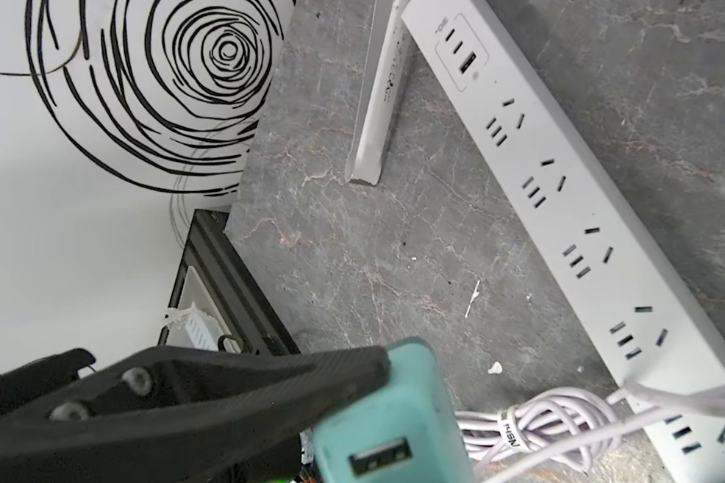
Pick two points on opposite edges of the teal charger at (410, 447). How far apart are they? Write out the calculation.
Actual size ≈ 3.0 cm
Opposite edges: (321, 476), (459, 432)
Apparent size = √((459 − 321)² + (476 − 432)²) = 145 px
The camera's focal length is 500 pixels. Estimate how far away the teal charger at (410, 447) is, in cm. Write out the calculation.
Depth = focal length × actual size / apparent size = 500 × 3.0 / 145 = 10.3 cm
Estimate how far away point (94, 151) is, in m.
0.51
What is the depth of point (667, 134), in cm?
28.2
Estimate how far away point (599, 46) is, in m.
0.32
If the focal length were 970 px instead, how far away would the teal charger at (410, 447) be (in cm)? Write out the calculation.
Depth = focal length × actual size / apparent size = 970 × 3.0 / 145 = 20.1 cm
